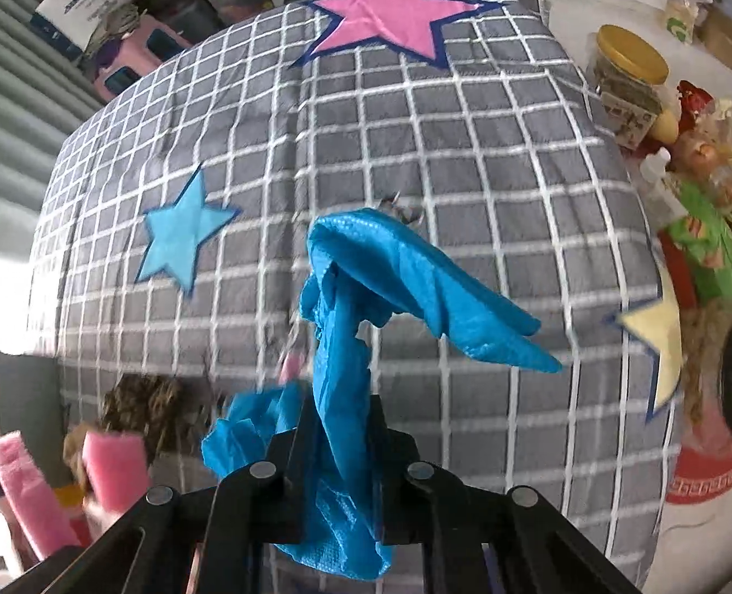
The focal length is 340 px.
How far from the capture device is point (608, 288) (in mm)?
177

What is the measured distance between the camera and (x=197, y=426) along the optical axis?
227mm

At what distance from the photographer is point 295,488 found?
68mm

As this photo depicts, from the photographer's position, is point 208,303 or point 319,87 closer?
point 208,303

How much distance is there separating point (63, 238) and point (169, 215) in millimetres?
242

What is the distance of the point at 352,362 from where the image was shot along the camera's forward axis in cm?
8.2

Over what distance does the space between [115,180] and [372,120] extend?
32.1 centimetres

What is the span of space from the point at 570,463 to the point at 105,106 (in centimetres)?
74.4

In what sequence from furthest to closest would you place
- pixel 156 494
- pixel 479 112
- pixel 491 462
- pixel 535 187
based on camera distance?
pixel 479 112
pixel 535 187
pixel 491 462
pixel 156 494

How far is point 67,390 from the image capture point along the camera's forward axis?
273 millimetres

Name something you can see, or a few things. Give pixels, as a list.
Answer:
- crumpled blue cloth [367, 317]

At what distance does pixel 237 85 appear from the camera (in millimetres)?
300

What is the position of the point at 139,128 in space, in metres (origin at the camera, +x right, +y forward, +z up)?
(-0.290, 0.330, 0.230)

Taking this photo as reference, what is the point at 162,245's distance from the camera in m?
0.274

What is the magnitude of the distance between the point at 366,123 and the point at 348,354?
22.9 cm

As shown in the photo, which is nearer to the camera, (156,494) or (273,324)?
(156,494)

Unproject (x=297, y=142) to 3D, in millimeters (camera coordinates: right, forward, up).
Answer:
(-56, 260, 131)

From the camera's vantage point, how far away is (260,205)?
0.254m
